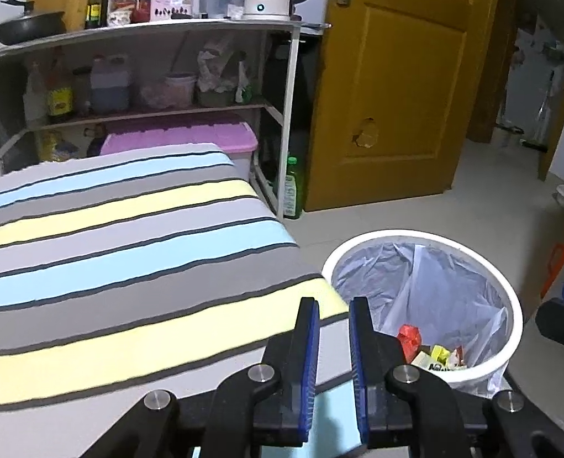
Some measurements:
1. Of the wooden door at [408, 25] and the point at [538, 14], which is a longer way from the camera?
the point at [538, 14]
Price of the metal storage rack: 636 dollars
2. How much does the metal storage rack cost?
636 dollars
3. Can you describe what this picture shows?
A dark two-fingered gripper reaches forward beside a striped tabletop, with a lined waste bin, a cluttered shelf and an open doorway in the room beyond.
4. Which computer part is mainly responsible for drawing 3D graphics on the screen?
The graphics card, or GPU
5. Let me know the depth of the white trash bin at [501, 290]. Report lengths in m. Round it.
0.4 metres
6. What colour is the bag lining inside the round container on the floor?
The lining is a pale, see-through purplish grey.
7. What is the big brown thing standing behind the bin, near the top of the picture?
A wooden door
